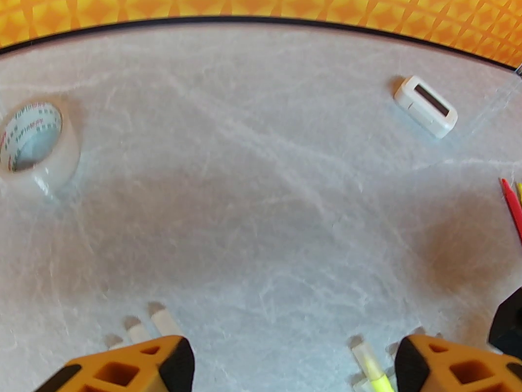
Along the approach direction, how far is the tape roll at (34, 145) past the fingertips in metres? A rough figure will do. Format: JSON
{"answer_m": 0.20}
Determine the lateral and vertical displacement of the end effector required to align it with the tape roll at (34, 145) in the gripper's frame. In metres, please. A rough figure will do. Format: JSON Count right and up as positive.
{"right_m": -0.25, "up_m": 0.00}
